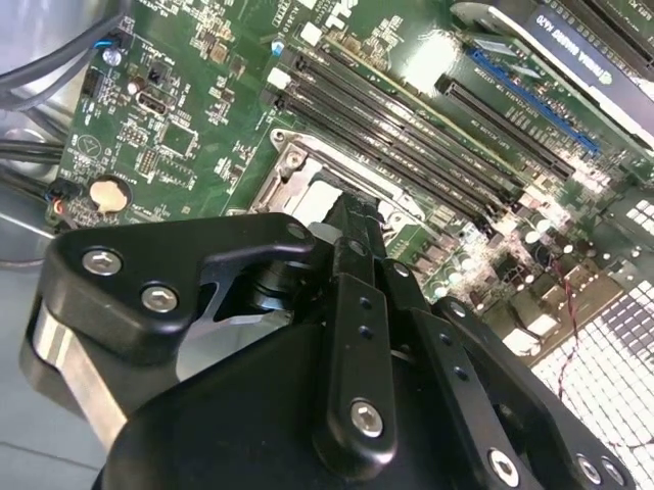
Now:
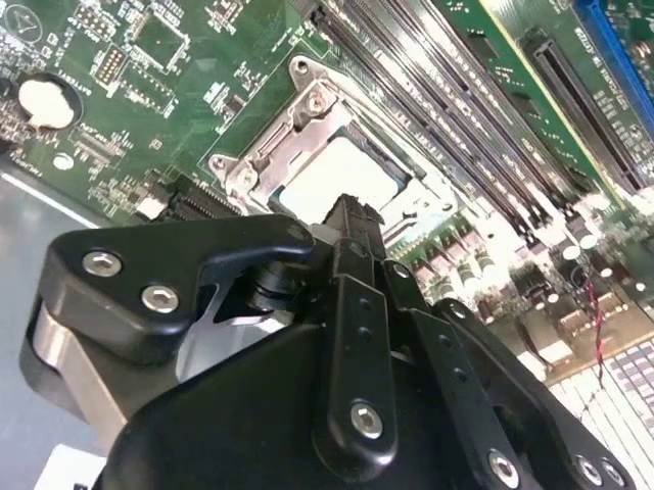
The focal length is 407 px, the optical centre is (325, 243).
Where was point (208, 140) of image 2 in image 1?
[223, 200]
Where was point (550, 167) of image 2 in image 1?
[492, 172]
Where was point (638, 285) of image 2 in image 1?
[604, 255]
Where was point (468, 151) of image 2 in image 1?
[421, 172]
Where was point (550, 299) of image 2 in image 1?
[527, 280]
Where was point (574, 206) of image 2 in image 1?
[519, 199]
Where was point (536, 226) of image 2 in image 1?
[495, 220]
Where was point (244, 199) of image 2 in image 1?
hidden
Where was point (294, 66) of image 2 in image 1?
[274, 136]
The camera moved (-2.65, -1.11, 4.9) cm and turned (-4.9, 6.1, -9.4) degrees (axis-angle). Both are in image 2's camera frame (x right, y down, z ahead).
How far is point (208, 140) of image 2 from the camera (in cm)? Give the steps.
Same point in image 1: (223, 200)
Lens distortion: small
Corrected for the turn = (223, 200) rotated by (4.9, -6.1, 9.4) degrees = (186, 142)
Parallax in x = 186 - 208 = -22 px
Pixels from centre = 186 - 325 = -139 px
Depth = (focal length * move right - pixels from centre * move ahead) / parallax = (407 * (-2.65) - (-139) * 4.9) / (-22) = (-1078.55 - (-681.1)) / (-22) = -397.45 / (-22) = 18.1 cm
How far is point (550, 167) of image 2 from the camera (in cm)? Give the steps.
Same point in image 1: (492, 172)
Lens distortion: small
Corrected for the turn = (492, 172) rotated by (4.9, -6.1, 9.4) degrees = (457, 163)
Parallax in x = 457 - 550 = -93 px
Pixels from centre = 457 - 325 = 132 px
Depth = (focal length * move right - pixels from centre * move ahead) / parallax = (407 * (-2.65) - 132 * 4.9) / (-93) = (-1078.55 - 646.8) / (-93) = -1725.35 / (-93) = 18.6 cm
